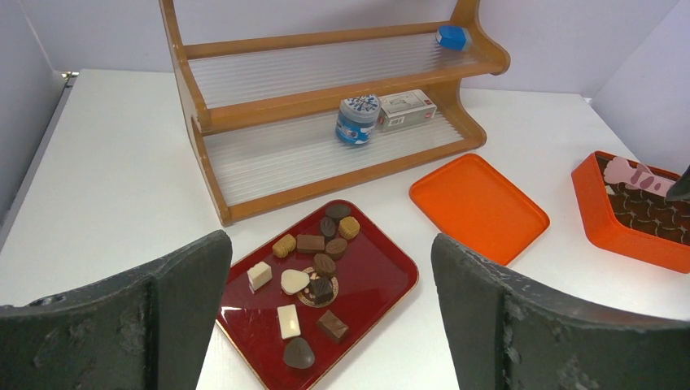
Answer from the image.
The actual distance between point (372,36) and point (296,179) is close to 25.5 cm.
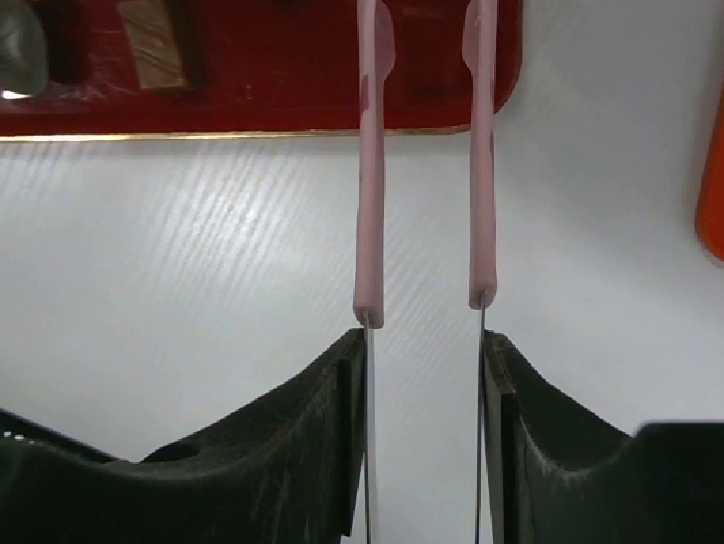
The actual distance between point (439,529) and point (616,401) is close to 12.4 cm.
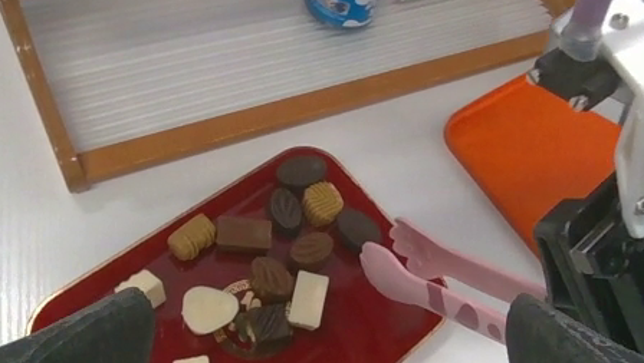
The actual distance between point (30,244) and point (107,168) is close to 6.8 cm.
